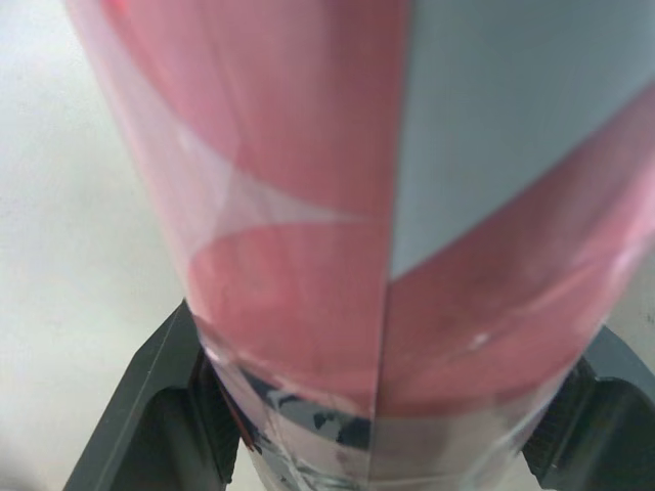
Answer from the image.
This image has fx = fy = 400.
depth of the surface at (39, 428)
Answer in a sentence.

The camera is 12.0 cm from the surface at (39, 428).

Is the surface at (303, 470) nearer to the point the photo was taken from than the surface at (42, 276)?

yep

What's the depth to the surface at (296, 465)? Tell me briefly.

Close to 6.3 cm.

How long would a straight line from the surface at (42, 276) to the surface at (296, 465) be? Tell me briefly.

~10.1 cm

